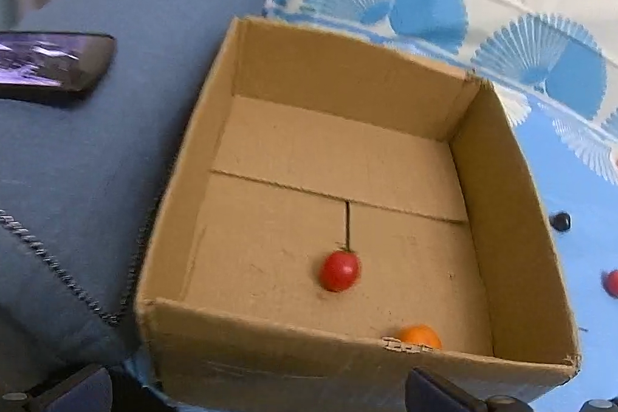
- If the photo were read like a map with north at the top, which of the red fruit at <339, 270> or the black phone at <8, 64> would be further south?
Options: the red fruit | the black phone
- the red fruit
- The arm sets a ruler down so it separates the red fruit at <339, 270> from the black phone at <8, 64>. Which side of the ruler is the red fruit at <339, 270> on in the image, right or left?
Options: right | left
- right
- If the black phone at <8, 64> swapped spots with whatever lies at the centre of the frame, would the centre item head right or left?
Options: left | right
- left
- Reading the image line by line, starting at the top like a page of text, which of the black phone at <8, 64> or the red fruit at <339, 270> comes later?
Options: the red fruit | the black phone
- the red fruit
